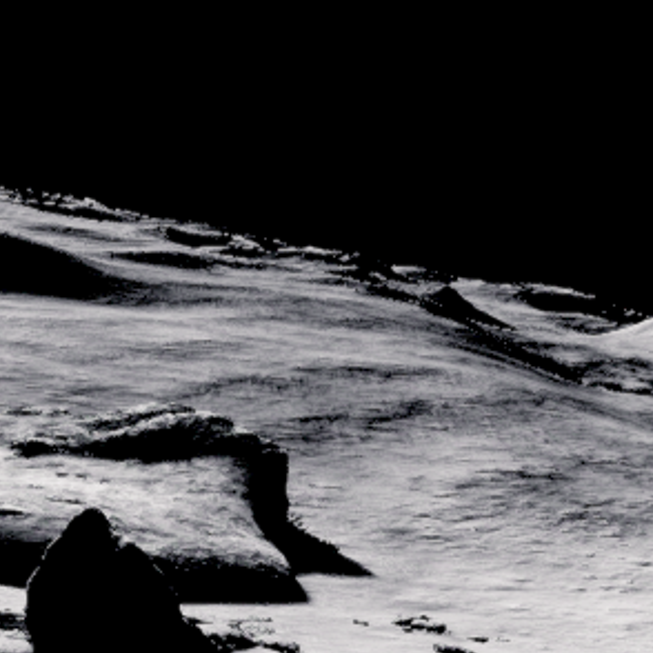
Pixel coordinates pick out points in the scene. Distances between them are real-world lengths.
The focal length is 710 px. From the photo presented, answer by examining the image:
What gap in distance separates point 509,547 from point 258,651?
84.7 ft

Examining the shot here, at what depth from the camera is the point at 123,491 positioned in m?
31.4

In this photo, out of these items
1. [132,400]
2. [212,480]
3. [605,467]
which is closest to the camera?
[212,480]

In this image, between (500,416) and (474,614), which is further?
(500,416)

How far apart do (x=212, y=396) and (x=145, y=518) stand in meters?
42.9

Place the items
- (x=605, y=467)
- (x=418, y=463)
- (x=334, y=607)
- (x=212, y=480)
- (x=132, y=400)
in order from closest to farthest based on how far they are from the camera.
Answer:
(x=334, y=607) → (x=212, y=480) → (x=418, y=463) → (x=605, y=467) → (x=132, y=400)

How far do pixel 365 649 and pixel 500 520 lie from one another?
2790cm

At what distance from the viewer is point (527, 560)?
117ft

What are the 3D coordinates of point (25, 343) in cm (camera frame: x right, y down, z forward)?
(-3299, 306, 8471)

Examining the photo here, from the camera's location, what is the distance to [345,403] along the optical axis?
240 ft

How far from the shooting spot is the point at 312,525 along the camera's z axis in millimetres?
40270

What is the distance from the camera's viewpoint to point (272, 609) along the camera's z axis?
2245 cm

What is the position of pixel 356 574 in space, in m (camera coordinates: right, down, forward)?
(1.36, 11.26, 30.43)

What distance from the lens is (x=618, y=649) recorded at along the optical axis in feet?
73.1

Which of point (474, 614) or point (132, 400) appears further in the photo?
point (132, 400)

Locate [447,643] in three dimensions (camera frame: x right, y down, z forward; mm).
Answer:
(3779, 9966, 20521)

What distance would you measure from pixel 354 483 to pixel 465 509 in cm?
853

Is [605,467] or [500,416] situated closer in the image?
[605,467]

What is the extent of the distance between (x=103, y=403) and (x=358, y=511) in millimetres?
27748

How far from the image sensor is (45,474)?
33520 millimetres

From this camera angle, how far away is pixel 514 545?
38718mm

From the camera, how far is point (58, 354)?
80.3m

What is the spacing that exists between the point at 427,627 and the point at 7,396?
4651cm
